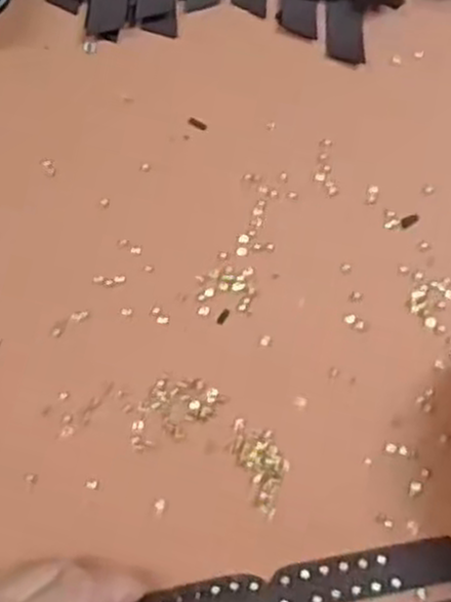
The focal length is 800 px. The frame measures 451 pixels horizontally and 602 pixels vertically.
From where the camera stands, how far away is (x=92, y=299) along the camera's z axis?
394 millimetres

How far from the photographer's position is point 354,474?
40.0cm

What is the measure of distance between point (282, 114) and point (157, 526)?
21.3 cm

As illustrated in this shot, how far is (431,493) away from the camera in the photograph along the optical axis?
40.2 centimetres

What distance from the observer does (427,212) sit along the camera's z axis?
419 mm

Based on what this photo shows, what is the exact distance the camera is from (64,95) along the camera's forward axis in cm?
40.5

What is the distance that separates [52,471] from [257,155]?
186 millimetres

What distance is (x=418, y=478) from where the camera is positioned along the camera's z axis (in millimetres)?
403

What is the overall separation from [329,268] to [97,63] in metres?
0.16

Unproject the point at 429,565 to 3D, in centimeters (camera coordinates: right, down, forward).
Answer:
(9.0, 11.7, 39.6)

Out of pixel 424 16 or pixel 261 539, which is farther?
pixel 424 16

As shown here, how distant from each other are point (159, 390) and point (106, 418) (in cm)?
2.9

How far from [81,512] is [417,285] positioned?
19.6cm

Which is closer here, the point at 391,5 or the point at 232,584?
the point at 232,584

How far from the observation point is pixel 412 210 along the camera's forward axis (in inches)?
16.47

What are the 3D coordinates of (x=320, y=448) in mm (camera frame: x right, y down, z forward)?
(44, 68, 400)

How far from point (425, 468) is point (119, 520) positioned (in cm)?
14.5

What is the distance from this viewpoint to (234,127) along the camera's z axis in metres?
0.41

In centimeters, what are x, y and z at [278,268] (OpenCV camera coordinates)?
(2.6, -1.7, 40.8)

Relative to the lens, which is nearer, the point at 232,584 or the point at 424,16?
the point at 232,584

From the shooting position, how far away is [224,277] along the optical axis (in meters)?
0.40
